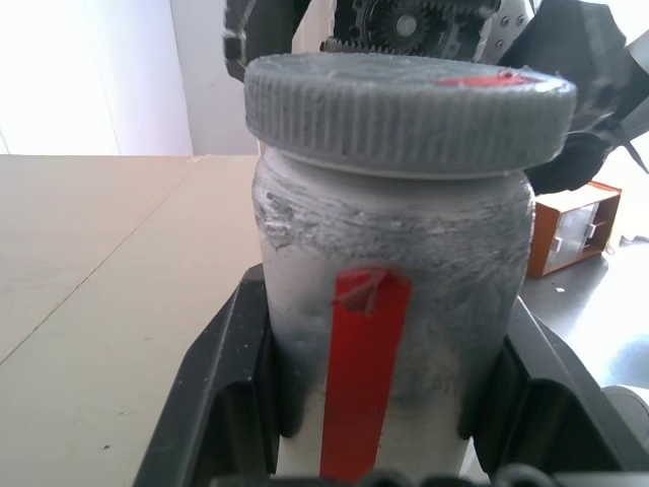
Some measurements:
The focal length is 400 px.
Report the point-to-point distance between the surface at (350, 404) and the surface at (270, 466). 2.0 cm
Report the point-to-point distance between the red strip near (359, 375) and the surface at (497, 353). 2.4 cm
Report the point-to-point distance between the surface at (307, 399) and the surface at (277, 449). 1.4 cm
